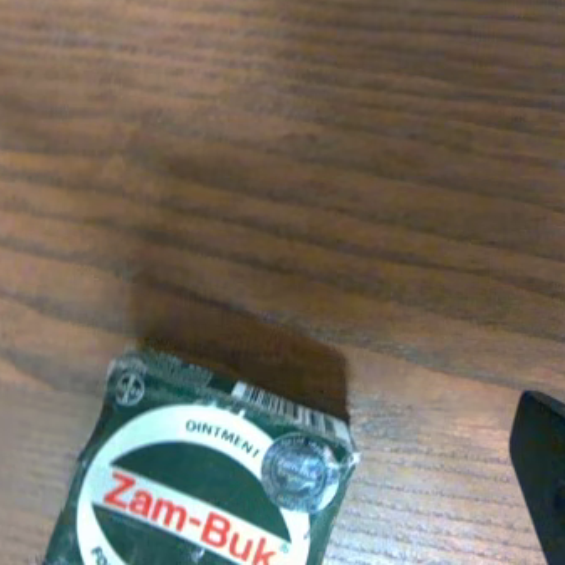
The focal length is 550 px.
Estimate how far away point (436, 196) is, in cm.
14.9
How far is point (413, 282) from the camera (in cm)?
14.8
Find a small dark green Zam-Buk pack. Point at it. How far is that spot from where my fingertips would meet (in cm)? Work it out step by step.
Where the fingertips would meet: at (223, 460), depth ≈ 9.5 cm
Small dark green Zam-Buk pack: at (217, 466), depth ≈ 12.8 cm
Forward = object depth - fingertip depth = 12.8 - 9.5 = 3.3 cm
Right of the fingertips ≈ -0.2 cm
Down from the fingertips ≈ 1.4 cm
Total distance = √(forward² + right² + down²) = √(3.3² + (-0.2)² + 1.4²) = 3.6 cm
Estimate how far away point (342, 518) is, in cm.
14.6
